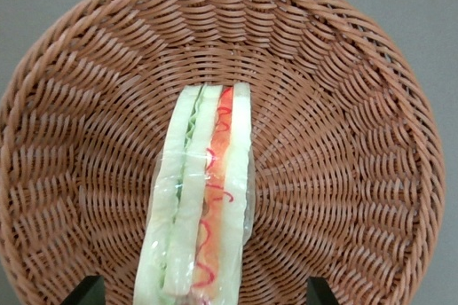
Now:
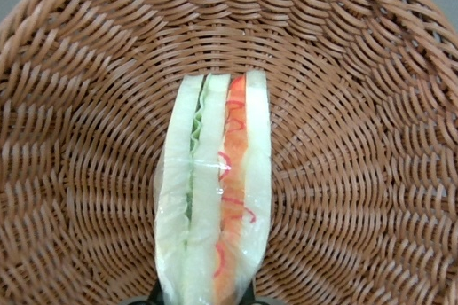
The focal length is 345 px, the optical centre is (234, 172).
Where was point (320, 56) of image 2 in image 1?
[297, 72]
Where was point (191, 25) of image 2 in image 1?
[187, 46]
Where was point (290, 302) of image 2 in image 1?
[275, 285]
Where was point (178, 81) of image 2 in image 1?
[177, 92]
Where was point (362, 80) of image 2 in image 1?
[332, 92]
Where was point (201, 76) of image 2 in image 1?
[197, 87]
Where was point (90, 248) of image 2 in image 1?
[99, 239]
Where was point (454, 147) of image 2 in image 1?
[406, 147]
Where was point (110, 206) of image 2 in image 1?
[117, 201]
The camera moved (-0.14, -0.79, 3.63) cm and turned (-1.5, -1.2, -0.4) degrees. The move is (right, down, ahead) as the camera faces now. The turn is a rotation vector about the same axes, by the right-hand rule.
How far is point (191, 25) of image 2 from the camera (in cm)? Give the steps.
Match in image 1: (187, 46)
Lens distortion: small
With the camera's turn undone = (187, 46) rotated by (1.5, 1.2, 0.4) degrees = (195, 36)
Parallax in y = 36 - 25 = 11 px
Pixels from centre = 36 - 172 = -136 px
Depth = (focal length * move down - pixels from centre * move ahead) / parallax = (345 * (-0.79) - (-136) * 3.63) / 11 = (-272.55 - (-493.68)) / 11 = 221.13 / 11 = 20.1 cm
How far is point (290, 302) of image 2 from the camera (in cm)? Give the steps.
Match in image 1: (275, 285)
Lens distortion: small
With the camera's turn undone = (275, 285) rotated by (1.5, 1.2, 0.4) degrees = (281, 276)
Parallax in y = 276 - 302 = -26 px
Pixels from centre = 276 - 172 = 104 px
Depth = (focal length * move down - pixels from centre * move ahead) / parallax = (345 * (-0.79) - 104 * 3.63) / (-26) = (-272.55 - 377.52) / (-26) = -650.07 / (-26) = 25.0 cm
